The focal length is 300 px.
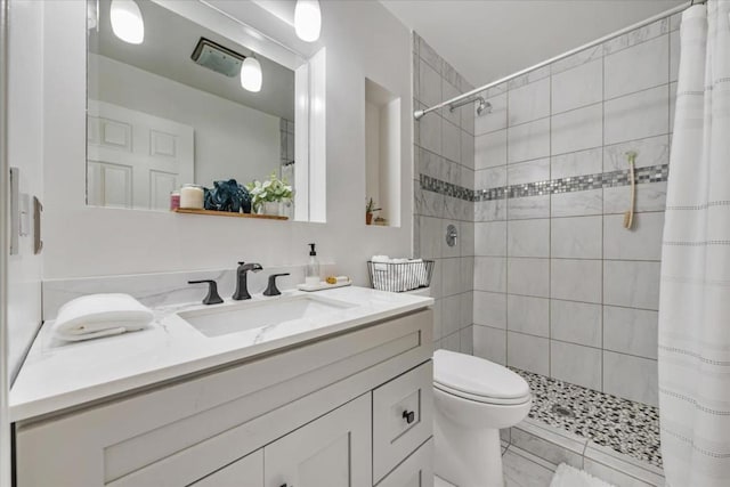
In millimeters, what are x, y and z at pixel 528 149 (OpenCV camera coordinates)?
(1218, -696, 2264)

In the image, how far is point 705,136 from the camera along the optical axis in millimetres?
1113

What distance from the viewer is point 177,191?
101 cm

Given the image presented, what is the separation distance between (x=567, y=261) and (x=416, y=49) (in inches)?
67.9

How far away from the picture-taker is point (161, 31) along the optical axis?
103cm

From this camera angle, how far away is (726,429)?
39.5 inches

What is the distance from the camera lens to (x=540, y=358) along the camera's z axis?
2.21m

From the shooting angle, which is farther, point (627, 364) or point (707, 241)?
point (627, 364)

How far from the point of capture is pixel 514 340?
7.61 ft

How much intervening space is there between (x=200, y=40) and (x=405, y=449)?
155 centimetres

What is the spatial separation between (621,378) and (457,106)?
6.71ft

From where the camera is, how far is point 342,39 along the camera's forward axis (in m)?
1.44

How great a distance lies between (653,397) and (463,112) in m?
2.21

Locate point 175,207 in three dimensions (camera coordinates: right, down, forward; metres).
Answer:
(-0.62, -0.12, 0.99)

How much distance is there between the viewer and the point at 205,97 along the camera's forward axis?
1131 millimetres

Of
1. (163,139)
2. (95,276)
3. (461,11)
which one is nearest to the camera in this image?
(95,276)

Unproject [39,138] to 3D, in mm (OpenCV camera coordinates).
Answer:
(-769, -248, 719)

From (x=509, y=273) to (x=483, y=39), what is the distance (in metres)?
1.62

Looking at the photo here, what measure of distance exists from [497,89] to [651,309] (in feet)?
6.01

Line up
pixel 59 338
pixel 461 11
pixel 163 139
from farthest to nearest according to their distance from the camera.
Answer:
1. pixel 461 11
2. pixel 163 139
3. pixel 59 338

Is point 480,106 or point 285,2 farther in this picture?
point 480,106

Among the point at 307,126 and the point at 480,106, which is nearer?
the point at 307,126

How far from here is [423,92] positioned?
76.9 inches
